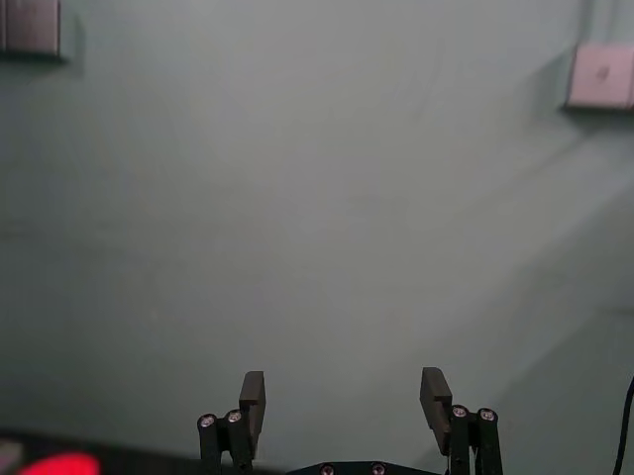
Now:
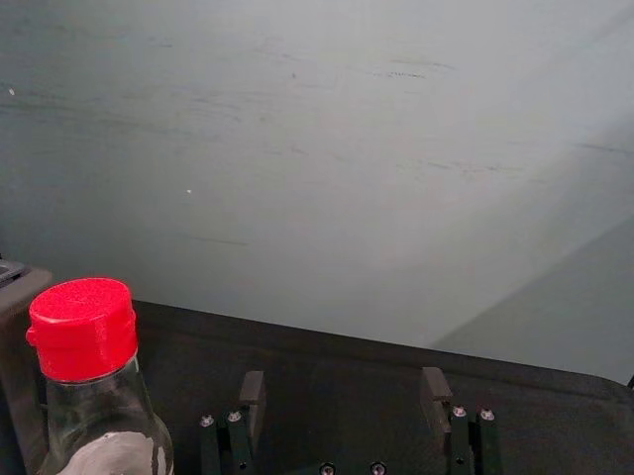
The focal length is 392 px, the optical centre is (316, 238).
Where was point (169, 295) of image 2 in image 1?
[125, 425]
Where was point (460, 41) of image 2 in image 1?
[404, 185]
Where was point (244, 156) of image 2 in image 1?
[211, 282]
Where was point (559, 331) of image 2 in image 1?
[527, 453]
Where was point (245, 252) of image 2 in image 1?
[208, 377]
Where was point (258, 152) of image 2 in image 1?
[225, 278]
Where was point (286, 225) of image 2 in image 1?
[251, 348]
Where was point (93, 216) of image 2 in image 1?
[52, 340]
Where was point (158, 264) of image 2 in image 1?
[115, 391]
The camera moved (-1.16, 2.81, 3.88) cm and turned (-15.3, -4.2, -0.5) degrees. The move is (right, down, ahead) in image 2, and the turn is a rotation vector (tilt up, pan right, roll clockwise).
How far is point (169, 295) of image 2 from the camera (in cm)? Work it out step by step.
In image 1: (125, 425)
Lens distortion: small
Corrected for the turn = (125, 425) rotated by (15.3, 4.2, 0.5) degrees = (172, 304)
Disparity in y = 304 - 295 = 9 px, too small to triangulate
Estimated depth ≈ 77.8 cm
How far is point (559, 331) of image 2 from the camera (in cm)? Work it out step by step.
In image 1: (527, 453)
Lens distortion: small
Corrected for the turn = (527, 453) rotated by (15.3, 4.2, 0.5) degrees = (540, 339)
Disparity in x = 540 - 559 = -19 px
Pixels from centre = 540 - 316 = 224 px
Depth = (focal length · move right - pixels from centre · move ahead) / disparity = (392 · (-1.16) - 224 · 3.88) / (-19) = (-454.72 - 869.12) / (-19) = -1323.84 / (-19) = 69.7 cm
